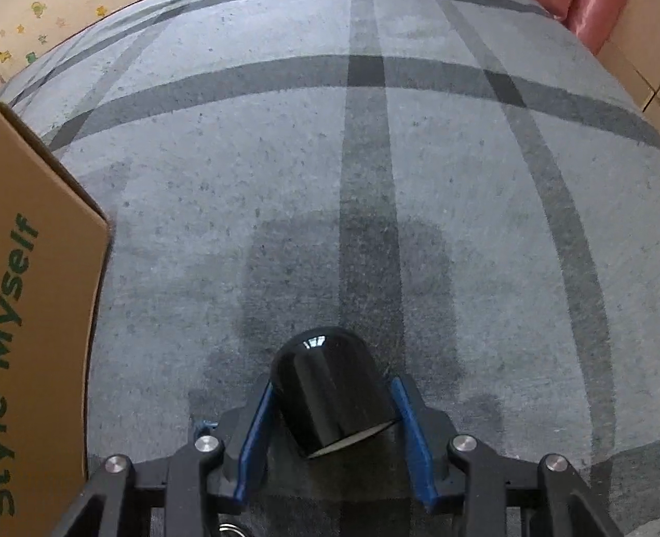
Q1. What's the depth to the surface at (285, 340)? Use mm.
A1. Approximately 130 millimetres

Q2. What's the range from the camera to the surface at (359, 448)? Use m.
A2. Approximately 0.109 metres

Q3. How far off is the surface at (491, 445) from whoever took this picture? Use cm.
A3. Approximately 10.3 centimetres

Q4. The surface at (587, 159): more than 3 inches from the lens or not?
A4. Yes

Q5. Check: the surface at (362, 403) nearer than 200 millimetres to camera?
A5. Yes

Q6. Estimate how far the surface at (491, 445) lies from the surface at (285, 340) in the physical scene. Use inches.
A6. Approximately 3.8 inches

